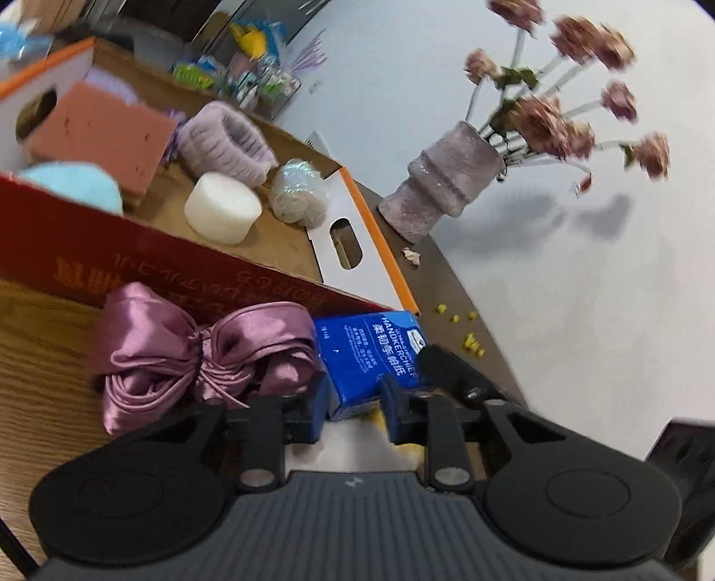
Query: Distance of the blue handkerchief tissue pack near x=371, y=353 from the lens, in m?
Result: About 0.178 meters from the camera.
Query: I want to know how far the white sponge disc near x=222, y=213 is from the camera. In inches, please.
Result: The depth is 9.1 inches.
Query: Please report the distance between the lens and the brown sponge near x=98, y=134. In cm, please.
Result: The brown sponge near x=98, y=134 sits about 15.2 centimeters away.
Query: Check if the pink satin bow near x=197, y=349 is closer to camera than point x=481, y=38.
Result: Yep.
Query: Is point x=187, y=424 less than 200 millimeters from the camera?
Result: Yep.
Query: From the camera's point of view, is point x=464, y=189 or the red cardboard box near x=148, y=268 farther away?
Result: The more distant is point x=464, y=189.
